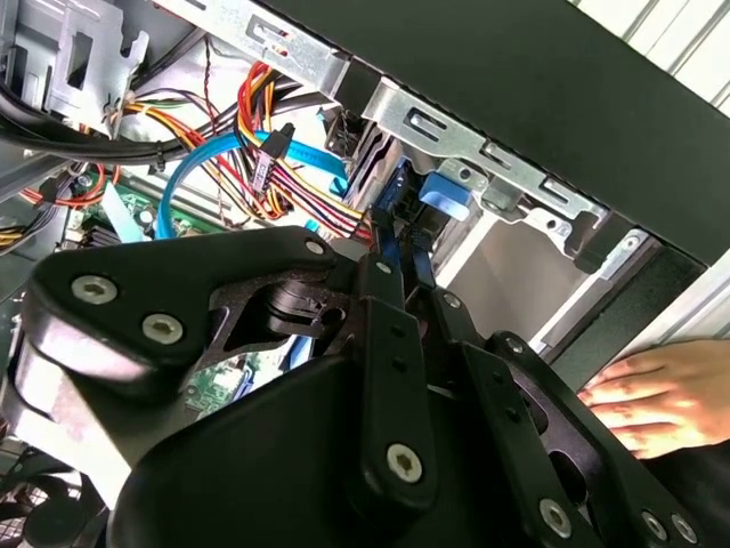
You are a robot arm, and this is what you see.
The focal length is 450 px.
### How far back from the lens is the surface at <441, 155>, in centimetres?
Approx. 13 cm

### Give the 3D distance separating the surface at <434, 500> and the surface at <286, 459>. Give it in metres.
Approx. 0.02 m

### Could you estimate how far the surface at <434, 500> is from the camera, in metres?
Approx. 0.06 m

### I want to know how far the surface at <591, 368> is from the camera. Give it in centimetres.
Approx. 17 cm

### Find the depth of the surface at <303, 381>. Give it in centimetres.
Approx. 8 cm

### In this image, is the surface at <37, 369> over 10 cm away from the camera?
No

